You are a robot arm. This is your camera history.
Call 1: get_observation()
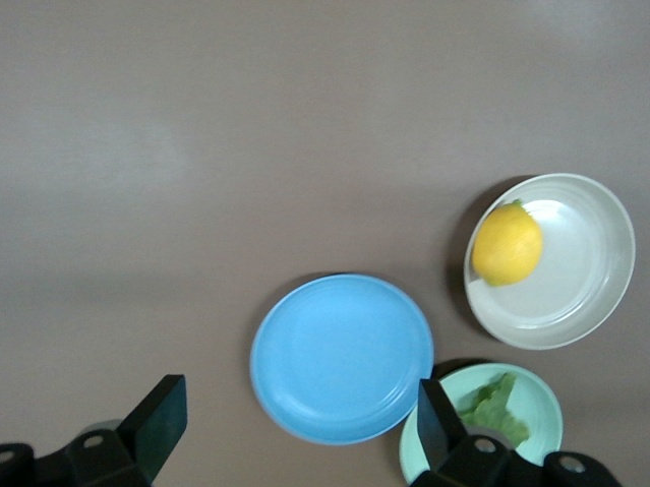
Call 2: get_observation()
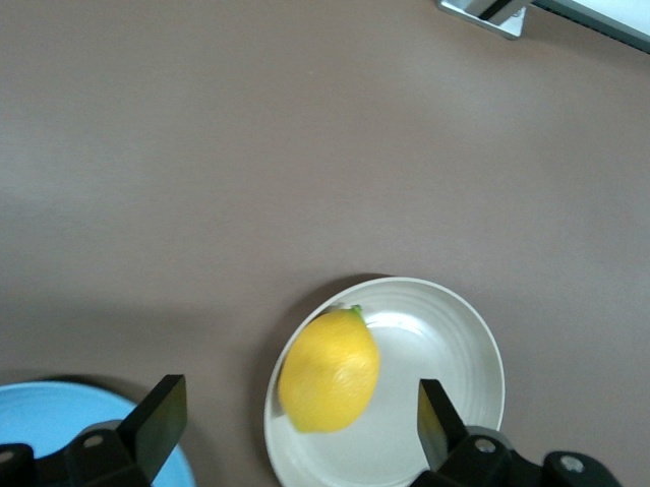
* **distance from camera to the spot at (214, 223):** 29 cm
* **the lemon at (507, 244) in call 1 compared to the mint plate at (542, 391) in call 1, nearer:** the lemon
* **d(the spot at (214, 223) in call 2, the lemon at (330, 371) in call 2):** 13 cm
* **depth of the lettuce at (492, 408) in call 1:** 45 cm
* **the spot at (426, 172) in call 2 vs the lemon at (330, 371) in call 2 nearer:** the lemon at (330, 371) in call 2
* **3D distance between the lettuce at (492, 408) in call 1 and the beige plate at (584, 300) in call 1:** 16 cm
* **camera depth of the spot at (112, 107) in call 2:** 27 cm
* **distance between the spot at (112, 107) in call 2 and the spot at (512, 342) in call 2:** 37 cm
